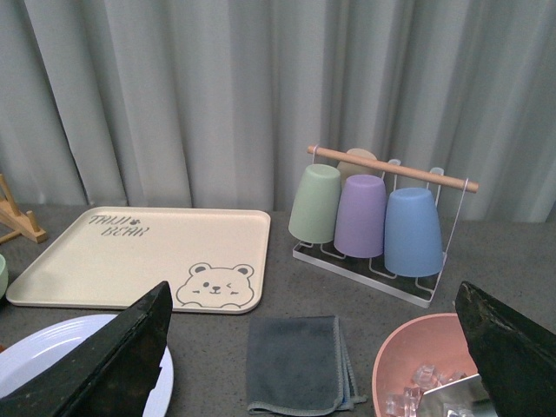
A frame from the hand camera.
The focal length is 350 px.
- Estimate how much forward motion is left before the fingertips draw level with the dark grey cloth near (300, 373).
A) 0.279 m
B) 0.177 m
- B) 0.177 m
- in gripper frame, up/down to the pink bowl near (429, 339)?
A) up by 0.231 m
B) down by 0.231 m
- B) down by 0.231 m
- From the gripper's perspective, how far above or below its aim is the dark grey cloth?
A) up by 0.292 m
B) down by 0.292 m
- B) down by 0.292 m
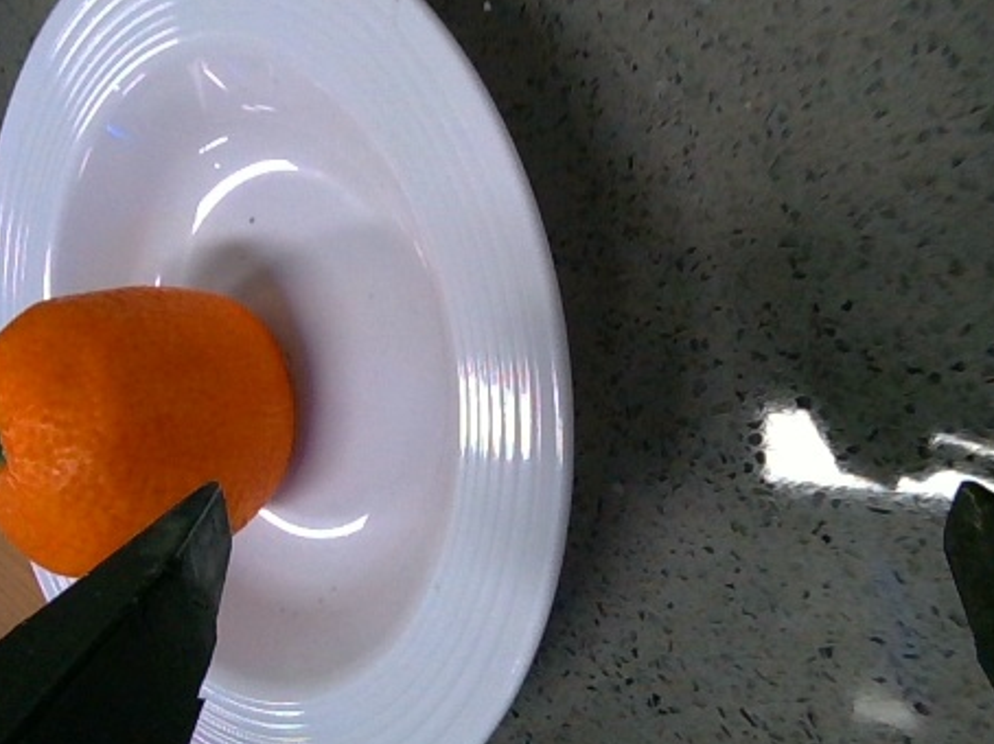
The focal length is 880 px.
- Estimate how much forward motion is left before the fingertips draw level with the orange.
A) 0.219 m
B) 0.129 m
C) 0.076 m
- C) 0.076 m
